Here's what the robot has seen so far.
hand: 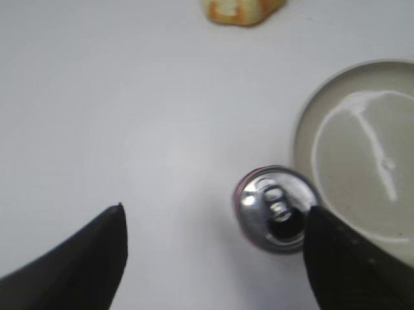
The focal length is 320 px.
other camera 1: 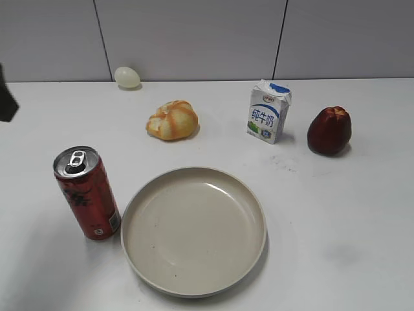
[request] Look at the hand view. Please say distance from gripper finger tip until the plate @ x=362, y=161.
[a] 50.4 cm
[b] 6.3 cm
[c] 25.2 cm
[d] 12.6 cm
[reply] c
